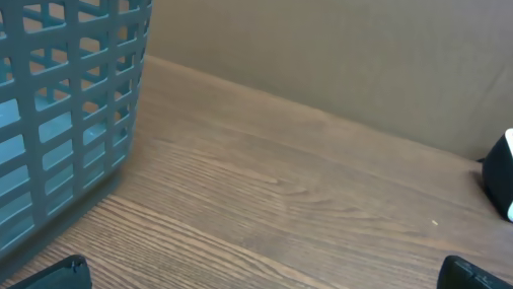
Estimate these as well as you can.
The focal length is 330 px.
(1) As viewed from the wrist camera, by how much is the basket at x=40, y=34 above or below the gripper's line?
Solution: up: 5.5 centimeters
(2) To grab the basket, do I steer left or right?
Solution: left
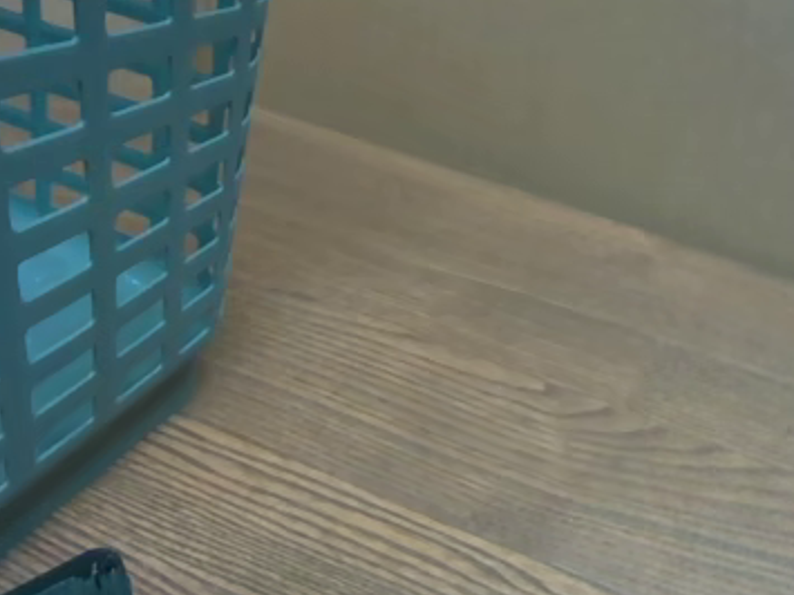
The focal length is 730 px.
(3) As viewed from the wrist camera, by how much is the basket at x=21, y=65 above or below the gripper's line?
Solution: up: 5.4 centimeters
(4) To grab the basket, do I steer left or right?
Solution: left
